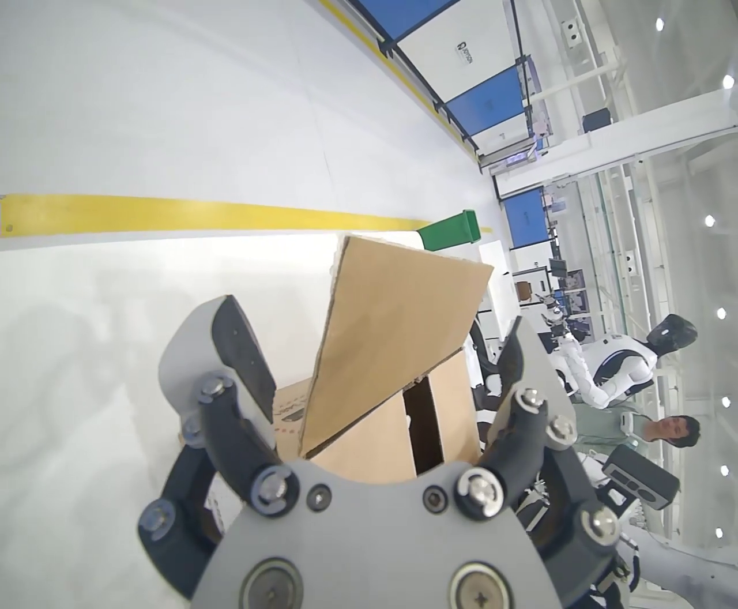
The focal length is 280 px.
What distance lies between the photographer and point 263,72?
1237 millimetres

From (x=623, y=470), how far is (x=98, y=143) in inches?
50.16

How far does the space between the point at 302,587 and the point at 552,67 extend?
255.27 inches

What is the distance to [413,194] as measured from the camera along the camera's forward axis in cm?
246.9

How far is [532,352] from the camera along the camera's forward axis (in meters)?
0.10

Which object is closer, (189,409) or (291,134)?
(189,409)

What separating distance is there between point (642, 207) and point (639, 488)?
6.46 metres

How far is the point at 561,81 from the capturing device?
4.29m

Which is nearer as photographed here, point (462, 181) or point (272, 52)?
point (272, 52)

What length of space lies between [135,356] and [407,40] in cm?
321.8

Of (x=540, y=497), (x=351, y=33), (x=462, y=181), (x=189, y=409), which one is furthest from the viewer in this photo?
(x=462, y=181)

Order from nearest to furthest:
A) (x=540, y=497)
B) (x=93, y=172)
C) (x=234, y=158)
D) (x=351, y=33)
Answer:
(x=540, y=497)
(x=93, y=172)
(x=234, y=158)
(x=351, y=33)

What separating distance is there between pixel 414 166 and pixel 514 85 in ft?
6.46

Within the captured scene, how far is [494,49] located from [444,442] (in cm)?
373.4

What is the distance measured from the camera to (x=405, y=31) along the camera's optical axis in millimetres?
2223

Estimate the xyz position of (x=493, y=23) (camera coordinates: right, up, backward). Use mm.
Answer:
(1045, 2520, -2273)

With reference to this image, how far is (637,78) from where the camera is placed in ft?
12.16

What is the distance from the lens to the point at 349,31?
6.509 feet

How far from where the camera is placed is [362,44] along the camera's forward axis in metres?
2.11

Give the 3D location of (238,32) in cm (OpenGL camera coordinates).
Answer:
(-62.1, 122.1, -114.4)

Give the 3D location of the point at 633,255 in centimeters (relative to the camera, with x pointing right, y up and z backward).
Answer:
(467.8, 88.5, -475.8)

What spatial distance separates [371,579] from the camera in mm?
46

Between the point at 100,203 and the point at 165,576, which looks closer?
the point at 165,576
